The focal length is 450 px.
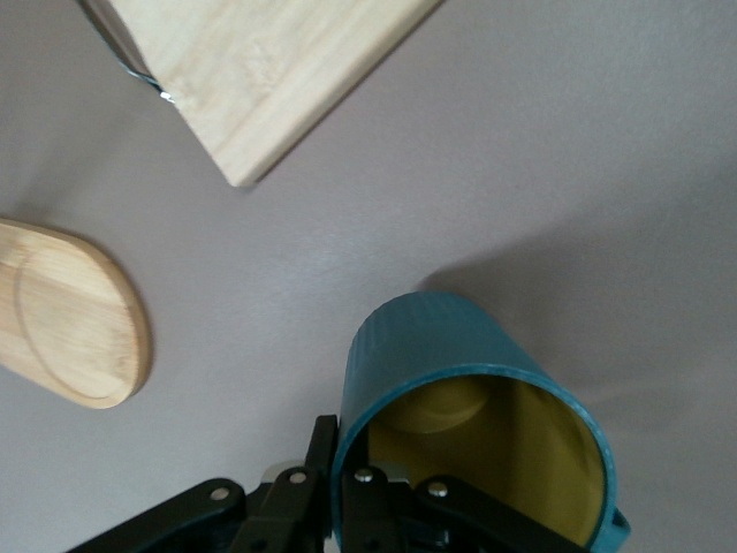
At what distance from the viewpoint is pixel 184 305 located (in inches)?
11.55

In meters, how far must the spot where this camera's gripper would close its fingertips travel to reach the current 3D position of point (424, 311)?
0.057

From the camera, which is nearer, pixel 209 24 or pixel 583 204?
pixel 583 204

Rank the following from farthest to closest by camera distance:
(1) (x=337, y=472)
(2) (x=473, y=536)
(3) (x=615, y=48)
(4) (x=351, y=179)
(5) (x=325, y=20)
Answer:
(4) (x=351, y=179)
(5) (x=325, y=20)
(3) (x=615, y=48)
(1) (x=337, y=472)
(2) (x=473, y=536)

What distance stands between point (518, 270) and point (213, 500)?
0.158 metres

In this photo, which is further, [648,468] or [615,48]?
[648,468]

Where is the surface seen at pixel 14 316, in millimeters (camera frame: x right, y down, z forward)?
(-285, 30, 352)

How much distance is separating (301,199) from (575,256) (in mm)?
139

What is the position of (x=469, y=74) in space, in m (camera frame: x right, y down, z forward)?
(0.042, -0.088, 0.192)

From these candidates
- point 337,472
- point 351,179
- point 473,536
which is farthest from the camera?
point 351,179

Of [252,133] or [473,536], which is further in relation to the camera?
[252,133]

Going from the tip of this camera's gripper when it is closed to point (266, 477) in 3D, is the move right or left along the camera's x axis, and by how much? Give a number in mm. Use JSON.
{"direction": "left", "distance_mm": 19}

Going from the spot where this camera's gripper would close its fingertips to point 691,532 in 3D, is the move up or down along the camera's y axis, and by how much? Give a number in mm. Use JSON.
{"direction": "down", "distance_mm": 62}

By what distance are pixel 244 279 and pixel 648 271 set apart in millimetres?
211

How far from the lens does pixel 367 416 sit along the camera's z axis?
118 millimetres

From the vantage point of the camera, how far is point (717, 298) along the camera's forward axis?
182 millimetres

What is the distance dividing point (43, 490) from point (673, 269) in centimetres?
55.4

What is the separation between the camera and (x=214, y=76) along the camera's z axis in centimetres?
22.4

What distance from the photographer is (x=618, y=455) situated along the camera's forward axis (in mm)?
215

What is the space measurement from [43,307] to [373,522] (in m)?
0.350

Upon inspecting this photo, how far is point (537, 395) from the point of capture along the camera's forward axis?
0.174 meters

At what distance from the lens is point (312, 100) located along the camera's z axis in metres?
0.211

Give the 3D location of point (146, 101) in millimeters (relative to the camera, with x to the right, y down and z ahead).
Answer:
(-132, -103, 259)

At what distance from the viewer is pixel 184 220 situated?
0.273 m

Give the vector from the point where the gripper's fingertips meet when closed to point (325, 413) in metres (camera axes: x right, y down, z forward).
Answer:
(-0.018, 0.024, 0.112)

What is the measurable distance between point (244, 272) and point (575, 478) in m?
0.201

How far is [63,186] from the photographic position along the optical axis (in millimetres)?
304
